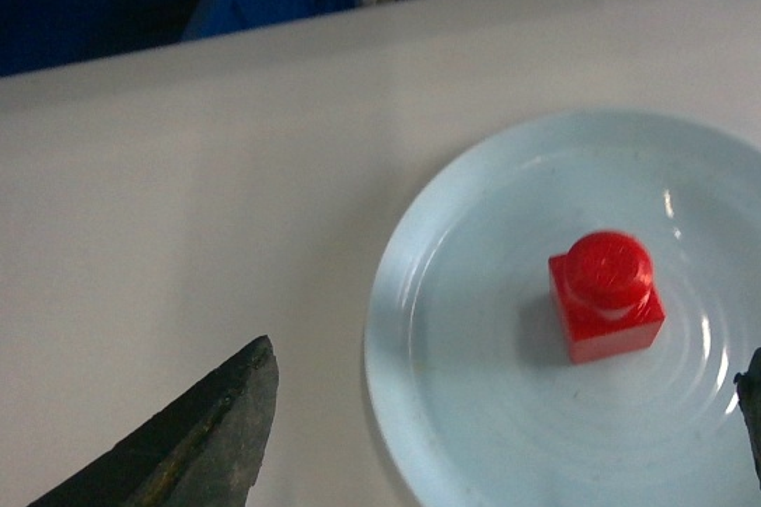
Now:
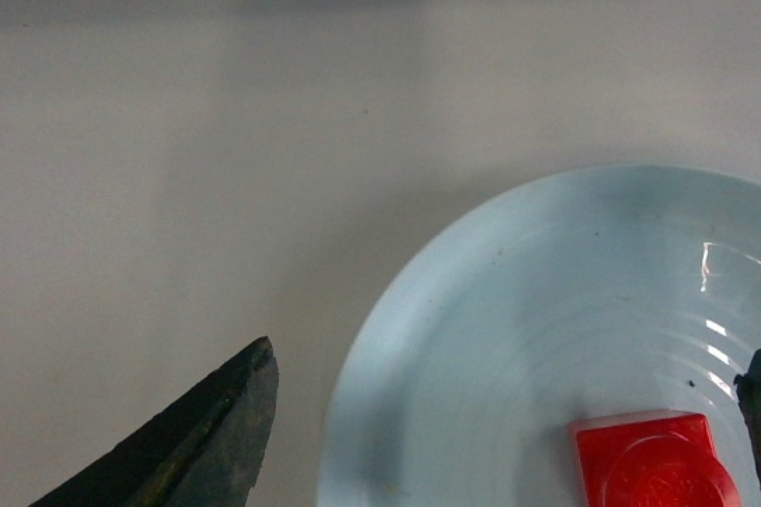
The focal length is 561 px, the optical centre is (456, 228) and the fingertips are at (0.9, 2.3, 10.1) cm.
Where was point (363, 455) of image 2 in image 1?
[398, 337]
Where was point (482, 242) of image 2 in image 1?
[470, 184]
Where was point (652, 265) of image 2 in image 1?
[596, 185]
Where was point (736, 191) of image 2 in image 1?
[646, 123]
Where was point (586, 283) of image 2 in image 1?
[550, 203]
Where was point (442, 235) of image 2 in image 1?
[437, 179]
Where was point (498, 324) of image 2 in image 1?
[488, 240]
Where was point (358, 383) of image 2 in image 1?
[388, 287]
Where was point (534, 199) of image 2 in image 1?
[503, 147]
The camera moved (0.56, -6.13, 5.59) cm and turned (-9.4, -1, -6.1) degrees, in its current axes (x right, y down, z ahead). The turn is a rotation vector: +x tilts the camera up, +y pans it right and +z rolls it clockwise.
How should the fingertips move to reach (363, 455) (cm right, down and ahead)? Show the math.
In image 1: (398, 337)
Lens distortion: small
With the camera's turn undone = (398, 337) rotated by (9.4, 1, 6.1) degrees = (403, 238)
Parallax in y = 238 - 455 = -217 px
Pixels from centre = 238 - 228 = 10 px
Depth = (focal length * move down - pixels from centre * move ahead) / parallax = (561 * (-6.13) - 10 * 5.59) / (-217) = (-3438.93 - 55.9) / (-217) = -3494.83 / (-217) = 16.1 cm
Right of the camera = (x - centre x) * depth / focal length = (363 - 456) * 16.1 / 561 = -2.7 cm
Down from the camera = (y - centre y) * depth / focal length = (455 - 228) * 16.1 / 561 = 6.5 cm
Offset = (right, down, depth) - fingertips = (-2.7, 6.5, 16.1) - (0.9, 2.3, 10.1) = (-3.6, 4.2, 6.0) cm
Would closing now pinch that exact spot? no
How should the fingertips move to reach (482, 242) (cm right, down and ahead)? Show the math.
In image 1: (470, 184)
Lens distortion: small
With the camera's turn undone = (470, 184) rotated by (9.4, 1, 6.1) degrees = (490, 92)
Parallax in y = 92 - 242 = -150 px
Pixels from centre = 92 - 228 = -136 px
Depth = (focal length * move down - pixels from centre * move ahead) / parallax = (561 * (-6.13) - (-136) * 5.59) / (-150) = (-3438.93 - (-760.24)) / (-150) = -2678.69 / (-150) = 17.9 cm
Right of the camera = (x - centre x) * depth / focal length = (482 - 456) * 17.9 / 561 = 0.8 cm
Down from the camera = (y - centre y) * depth / focal length = (242 - 228) * 17.9 / 561 = 0.4 cm
Offset = (right, down, depth) - fingertips = (0.8, 0.4, 17.9) - (0.9, 2.3, 10.1) = (-0.1, -1.9, 7.8) cm
Would closing now pinch that exact spot? no
